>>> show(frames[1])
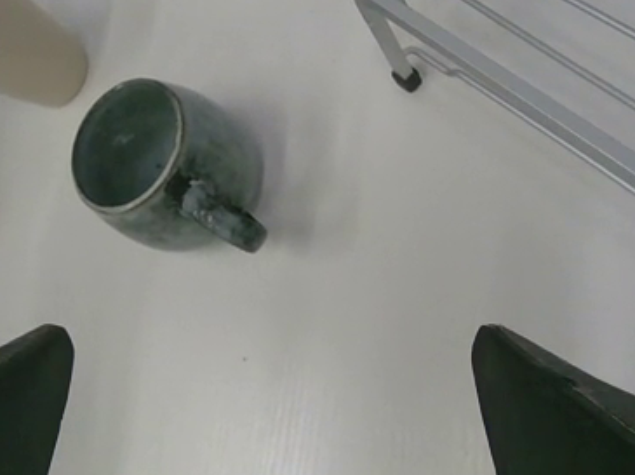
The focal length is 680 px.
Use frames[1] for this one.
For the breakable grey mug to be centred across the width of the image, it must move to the right.
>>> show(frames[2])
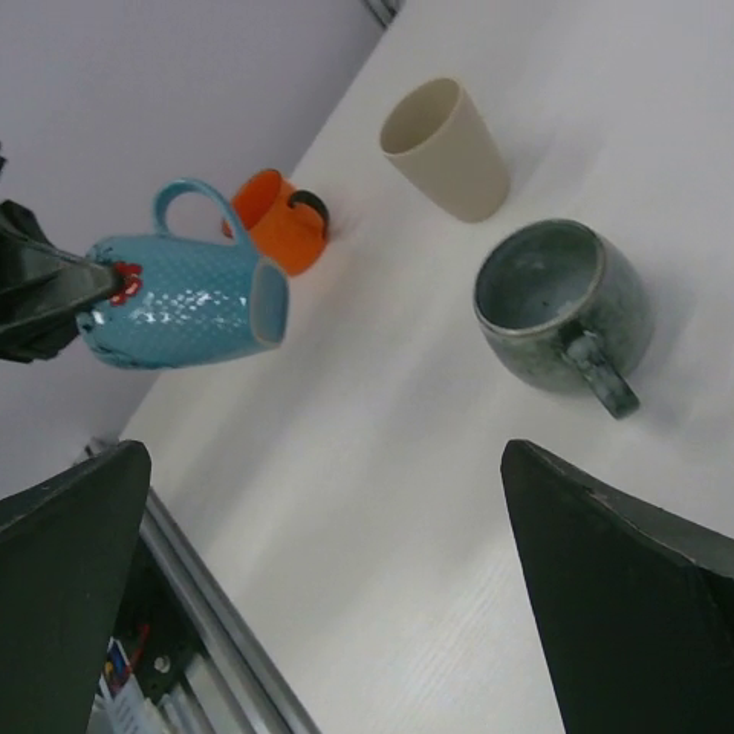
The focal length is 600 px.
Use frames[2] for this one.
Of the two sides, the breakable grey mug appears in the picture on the right.
